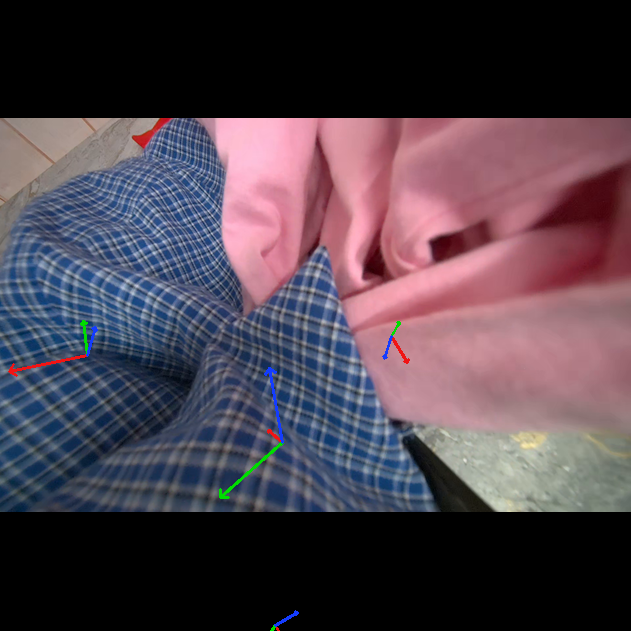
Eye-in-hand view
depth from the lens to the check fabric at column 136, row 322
7.9cm

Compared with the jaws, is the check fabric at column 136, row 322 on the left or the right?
left

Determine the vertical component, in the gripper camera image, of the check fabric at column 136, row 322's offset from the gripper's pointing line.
5.1cm up

